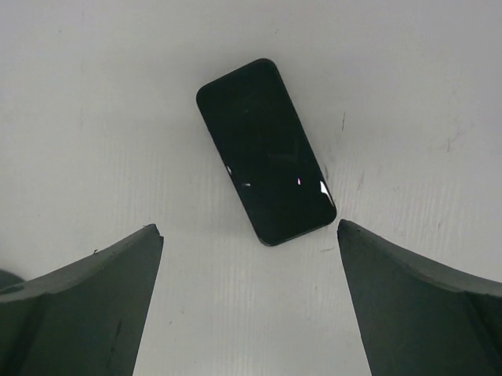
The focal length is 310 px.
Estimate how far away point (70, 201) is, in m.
0.278
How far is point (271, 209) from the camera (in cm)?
25.6
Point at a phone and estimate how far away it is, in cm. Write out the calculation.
Location: (246, 109)
Endpoints: (231, 72), (301, 234)
Apparent span = sqrt((301 - 231)^2 + (234 - 72)^2) = 176 px
Physical span ≈ 14.4 cm
Depth = focal length * physical span / apparent span = 310 * 14.4 / 176 = 25.4 cm
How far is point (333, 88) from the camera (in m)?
0.246
